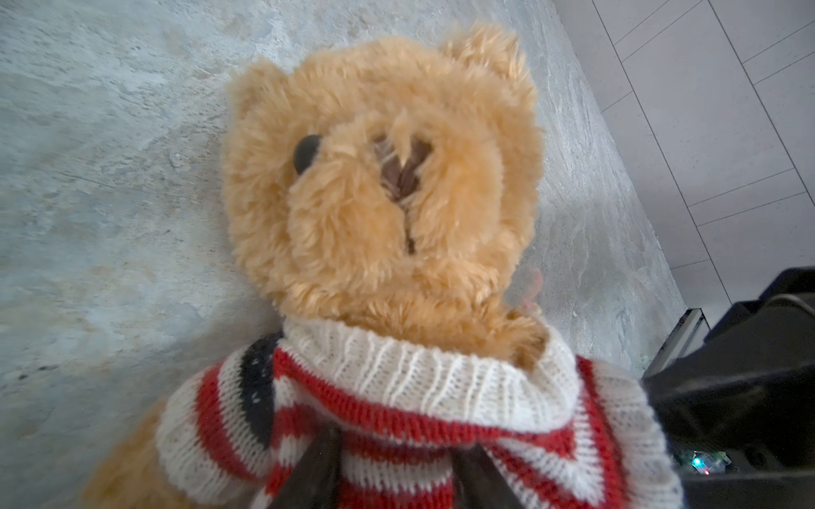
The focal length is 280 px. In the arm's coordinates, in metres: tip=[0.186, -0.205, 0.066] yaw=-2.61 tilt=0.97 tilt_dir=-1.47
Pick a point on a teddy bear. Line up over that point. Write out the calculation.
Teddy bear: pixel (383, 165)
Spot straight below the gripper: (391, 434)
Offset right in the image ~ -0.020 m
Offset up in the image ~ 0.072 m
Image right, in the arm's axes = (cos(yaw), sin(yaw)) = (cos(-2.61), sin(-2.61)) = (-0.862, -0.507)
Image up, in the arm's axes = (-sin(yaw), cos(yaw)) = (0.507, -0.862)
Move = offset right * image right + offset up * image up = -0.020 * (-0.862, -0.507) + 0.072 * (0.507, -0.862) = (0.054, -0.052) m
Target = tip + move = (0.186, -0.205) + (0.054, -0.052) = (0.240, -0.257) m
Length of the move = sqrt(0.054**2 + (-0.052)**2) = 0.075 m
Lined up to begin with (within 0.02 m)? 0.075 >= 0.02, so no
